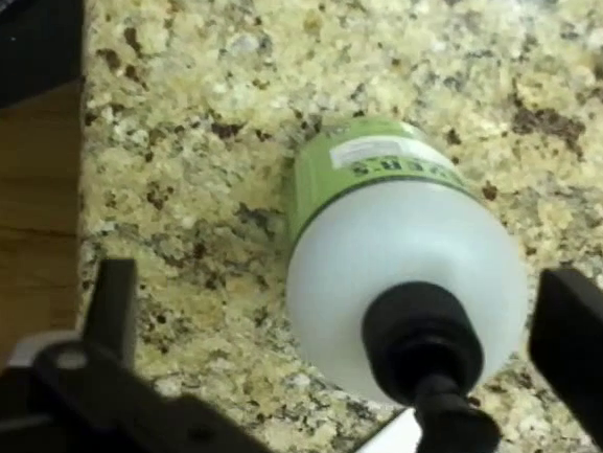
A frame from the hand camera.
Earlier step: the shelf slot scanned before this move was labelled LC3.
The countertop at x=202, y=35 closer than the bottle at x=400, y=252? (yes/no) no
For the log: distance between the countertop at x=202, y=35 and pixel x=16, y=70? 0.176 m
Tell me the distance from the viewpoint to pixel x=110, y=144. 0.324 m
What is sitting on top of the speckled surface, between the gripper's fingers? A pump bottle with a green label
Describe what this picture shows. A whitish bottle with a green label and a black pump top is on a speckled stone-look countertop, with dark gripper fingers on either side of it.
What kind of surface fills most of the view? A speckled, granite-look countertop
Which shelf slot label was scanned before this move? LC3
